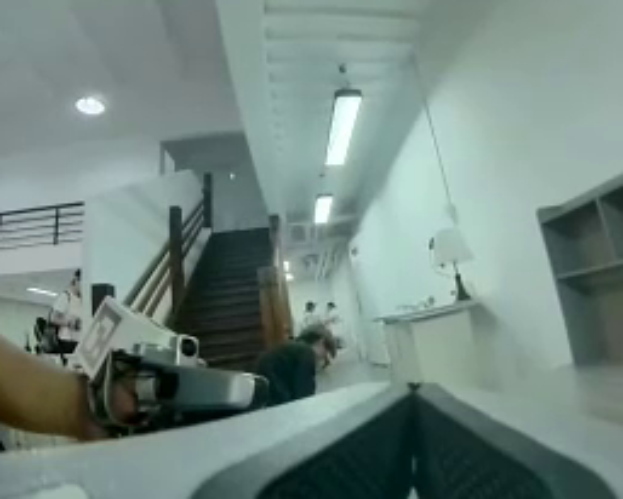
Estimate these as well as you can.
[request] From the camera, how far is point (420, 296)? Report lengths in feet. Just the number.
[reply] 9.6
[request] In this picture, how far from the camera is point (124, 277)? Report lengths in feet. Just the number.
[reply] 11.7
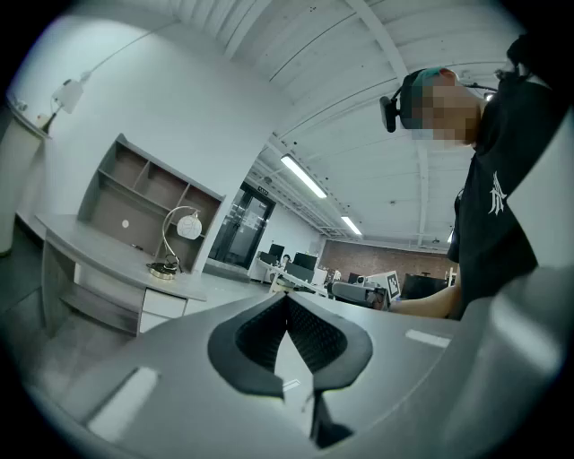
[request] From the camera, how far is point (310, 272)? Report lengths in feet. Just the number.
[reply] 8.4
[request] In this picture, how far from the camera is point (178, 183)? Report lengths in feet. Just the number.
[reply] 2.6
